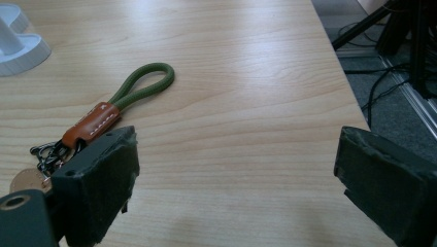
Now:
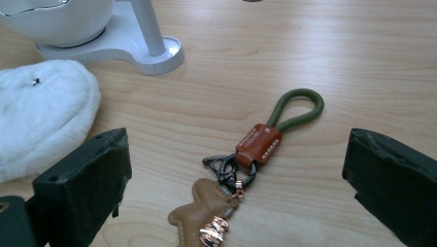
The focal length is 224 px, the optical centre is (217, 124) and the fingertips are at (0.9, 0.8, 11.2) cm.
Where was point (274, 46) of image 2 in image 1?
[145, 31]
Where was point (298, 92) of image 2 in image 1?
[149, 67]
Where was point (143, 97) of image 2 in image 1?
out of view
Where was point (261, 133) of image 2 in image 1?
[95, 110]
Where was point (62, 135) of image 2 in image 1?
out of view
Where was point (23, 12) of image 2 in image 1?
out of view
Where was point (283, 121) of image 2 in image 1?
[125, 96]
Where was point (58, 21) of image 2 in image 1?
out of view
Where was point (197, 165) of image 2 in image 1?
[28, 157]
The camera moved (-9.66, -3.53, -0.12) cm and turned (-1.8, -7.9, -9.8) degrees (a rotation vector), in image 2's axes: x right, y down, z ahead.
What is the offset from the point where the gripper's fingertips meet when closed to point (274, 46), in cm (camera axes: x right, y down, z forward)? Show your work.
In image 1: (145, 31)
Lens distortion: small
Corrected for the turn = (145, 31) rotated by (1.8, 7.9, 9.8) degrees = (194, 17)
Parallax in x = 194 - 274 = -80 px
Pixels from centre = 194 - 217 = -23 px
Depth = (focal length * move right - pixels from centre * move ahead) / parallax = (224 * (-9.66) - (-23) * (-0.12)) / (-80) = (-2163.84 - 2.76) / (-80) = -2166.6 / (-80) = 27.1 cm
Right of the camera = (x - centre x) * depth / focal length = (274 - 217) * 27.1 / 224 = 6.9 cm
Down from the camera = (y - centre y) * depth / focal length = (46 - 124) * 27.1 / 224 = -9.4 cm
Offset = (right, down, depth) - fingertips = (6.9, -9.4, 27.1) - (0.9, 0.8, 11.2) = (6.0, -10.2, 15.9) cm
Is that point where the fingertips would close? no
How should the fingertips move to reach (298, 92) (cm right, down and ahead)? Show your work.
In image 1: (149, 67)
Lens distortion: small
Corrected for the turn = (149, 67) rotated by (1.8, 7.9, 9.8) degrees = (192, 53)
Parallax in x = 192 - 298 = -106 px
Pixels from centre = 192 - 217 = -25 px
Depth = (focal length * move right - pixels from centre * move ahead) / parallax = (224 * (-9.66) - (-25) * (-0.12)) / (-106) = (-2163.84 - 3) / (-106) = -2166.84 / (-106) = 20.4 cm
Right of the camera = (x - centre x) * depth / focal length = (298 - 217) * 20.4 / 224 = 7.4 cm
Down from the camera = (y - centre y) * depth / focal length = (92 - 124) * 20.4 / 224 = -2.9 cm
Offset = (right, down, depth) - fingertips = (7.4, -2.9, 20.4) - (0.9, 0.8, 11.2) = (6.5, -3.7, 9.2) cm
Is that point where the fingertips would close? no
